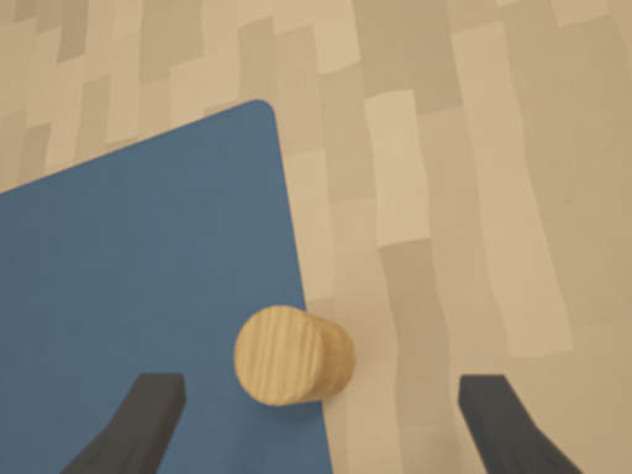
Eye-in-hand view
> How far from the camera would you say the cylinder near (x=293, y=357) is?
Roughly 15.2 cm
> From this vantage point, how far off is point (x=570, y=341)?
Roughly 16.4 cm
> Could you tell me how far apart point (x=570, y=341) and the cylinder near (x=293, y=357) really are?
Roughly 9.2 cm
> Is point (x=427, y=117) nearer the camera than point (x=42, y=216), or is it the reverse?
Point (x=427, y=117)
> Quick one: depth of point (x=296, y=70)?
Roughly 23.0 cm
> Of the two, point (x=590, y=84) and point (x=131, y=326), which is closest to the camera?
Point (x=590, y=84)
> Along the viewing direction, how far away is point (x=152, y=131)?
Roughly 25.0 cm
